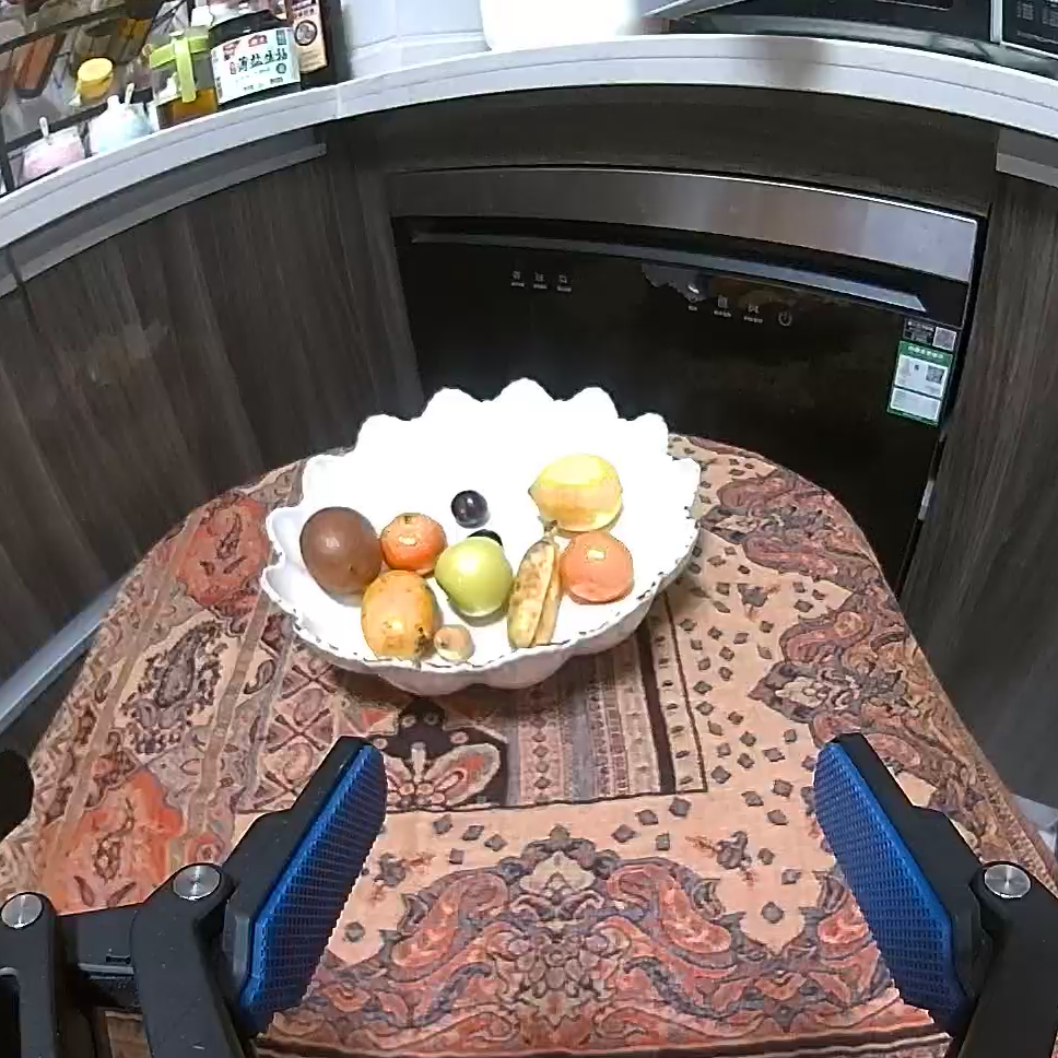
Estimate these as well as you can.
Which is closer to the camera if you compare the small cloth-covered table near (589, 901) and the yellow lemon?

the small cloth-covered table

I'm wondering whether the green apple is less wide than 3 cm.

no

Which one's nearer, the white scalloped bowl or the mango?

the mango

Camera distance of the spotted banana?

40.3 cm

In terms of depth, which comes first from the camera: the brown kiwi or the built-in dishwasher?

the brown kiwi

